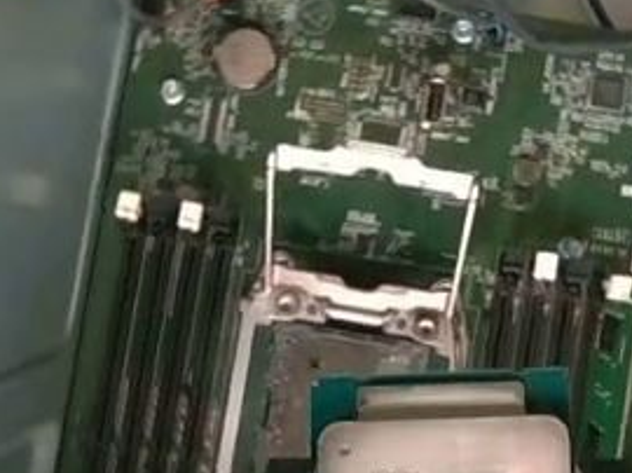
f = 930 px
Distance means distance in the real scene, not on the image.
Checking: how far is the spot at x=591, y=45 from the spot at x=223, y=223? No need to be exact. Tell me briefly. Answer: Estimated: 13 centimetres.
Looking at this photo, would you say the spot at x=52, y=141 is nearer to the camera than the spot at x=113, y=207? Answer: Yes.
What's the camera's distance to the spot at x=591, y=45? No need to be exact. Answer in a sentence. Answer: It's 29 centimetres away.
